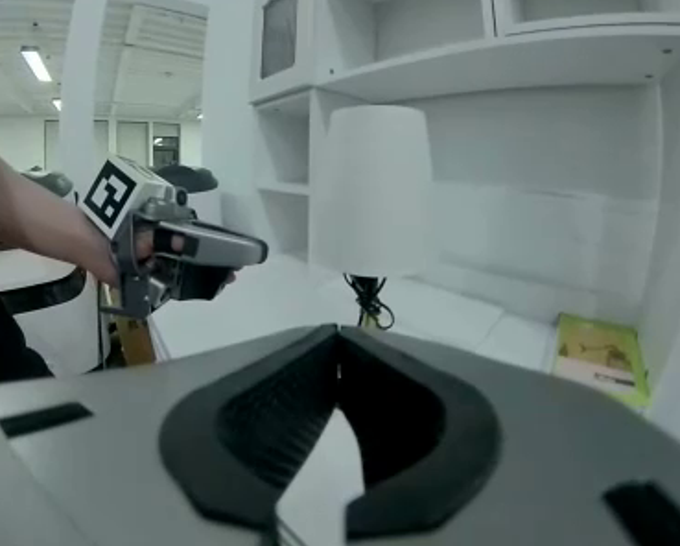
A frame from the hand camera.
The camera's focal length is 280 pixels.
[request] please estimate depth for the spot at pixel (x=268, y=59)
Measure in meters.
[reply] 0.613 m.
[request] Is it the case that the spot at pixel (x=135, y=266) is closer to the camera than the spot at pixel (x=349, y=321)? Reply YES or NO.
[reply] YES.
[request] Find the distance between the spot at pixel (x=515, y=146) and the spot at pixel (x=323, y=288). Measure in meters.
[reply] 0.572 m.
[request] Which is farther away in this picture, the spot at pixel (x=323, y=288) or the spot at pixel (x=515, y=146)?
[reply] The spot at pixel (x=323, y=288).
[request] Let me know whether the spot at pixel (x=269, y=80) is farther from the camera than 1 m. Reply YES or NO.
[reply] NO.
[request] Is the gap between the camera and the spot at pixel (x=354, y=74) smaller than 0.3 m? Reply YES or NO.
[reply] NO.
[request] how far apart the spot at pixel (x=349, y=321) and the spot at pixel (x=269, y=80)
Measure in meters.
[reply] 0.645 m.
